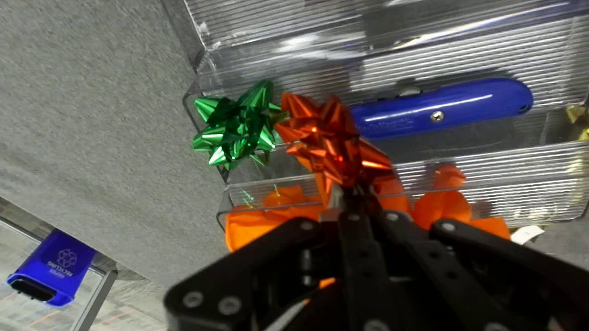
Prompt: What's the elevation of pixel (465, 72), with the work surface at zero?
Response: About 2.8 centimetres

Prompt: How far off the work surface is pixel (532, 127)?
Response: About 3.4 centimetres

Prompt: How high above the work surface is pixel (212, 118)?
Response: About 7.0 centimetres

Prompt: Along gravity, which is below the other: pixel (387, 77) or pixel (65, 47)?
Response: Pixel (65, 47)

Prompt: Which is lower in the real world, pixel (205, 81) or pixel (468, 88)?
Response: Pixel (205, 81)

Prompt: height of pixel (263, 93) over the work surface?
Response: About 5.3 centimetres

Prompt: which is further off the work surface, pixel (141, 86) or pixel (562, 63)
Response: Pixel (562, 63)

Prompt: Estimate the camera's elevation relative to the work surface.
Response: About 24.5 centimetres

